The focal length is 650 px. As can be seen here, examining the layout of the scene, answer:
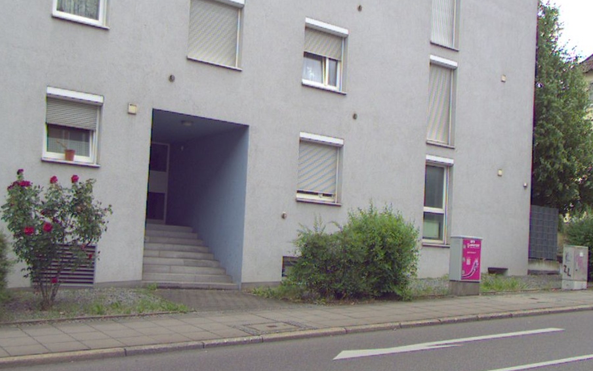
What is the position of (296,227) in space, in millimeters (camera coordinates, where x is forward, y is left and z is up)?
(15829, 35, -989)

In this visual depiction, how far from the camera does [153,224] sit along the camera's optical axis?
1589 centimetres

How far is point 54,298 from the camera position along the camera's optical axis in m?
10.8

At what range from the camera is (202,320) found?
9.88 metres

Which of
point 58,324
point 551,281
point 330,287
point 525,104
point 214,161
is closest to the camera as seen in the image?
point 58,324

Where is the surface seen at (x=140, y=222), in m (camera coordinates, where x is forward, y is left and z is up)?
(15.89, 3.93, -0.89)

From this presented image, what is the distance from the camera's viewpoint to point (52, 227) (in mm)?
10363

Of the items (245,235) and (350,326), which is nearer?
(350,326)

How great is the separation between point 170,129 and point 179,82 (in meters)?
2.79

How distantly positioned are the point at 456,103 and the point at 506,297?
7.15 meters

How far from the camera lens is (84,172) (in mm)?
12544

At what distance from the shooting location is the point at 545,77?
23014mm

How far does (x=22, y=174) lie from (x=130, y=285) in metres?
2.99

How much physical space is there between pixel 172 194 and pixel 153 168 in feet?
3.10

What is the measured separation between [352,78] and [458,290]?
228 inches

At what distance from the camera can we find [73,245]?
1049 cm

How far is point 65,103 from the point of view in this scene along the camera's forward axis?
1251 cm

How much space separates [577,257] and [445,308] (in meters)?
7.26

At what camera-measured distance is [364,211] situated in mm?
13958

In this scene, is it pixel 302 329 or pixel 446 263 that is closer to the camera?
pixel 302 329

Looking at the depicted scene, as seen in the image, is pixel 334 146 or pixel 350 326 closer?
pixel 350 326

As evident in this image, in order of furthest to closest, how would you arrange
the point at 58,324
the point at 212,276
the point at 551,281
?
the point at 551,281
the point at 212,276
the point at 58,324

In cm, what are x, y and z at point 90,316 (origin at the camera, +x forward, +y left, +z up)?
(958, 317, -195)
